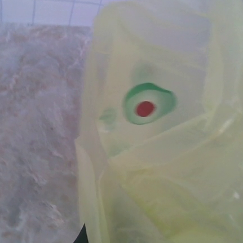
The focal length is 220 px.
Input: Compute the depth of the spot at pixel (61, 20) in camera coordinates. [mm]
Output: 474 millimetres.
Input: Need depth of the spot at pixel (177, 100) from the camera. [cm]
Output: 23.1 centimetres.
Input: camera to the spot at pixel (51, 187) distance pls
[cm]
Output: 25.9 centimetres.
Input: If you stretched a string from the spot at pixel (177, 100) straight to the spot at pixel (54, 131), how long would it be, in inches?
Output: 6.7 inches.
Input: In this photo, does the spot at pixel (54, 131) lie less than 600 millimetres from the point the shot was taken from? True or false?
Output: True.
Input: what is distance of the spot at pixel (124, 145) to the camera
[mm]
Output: 192 millimetres.
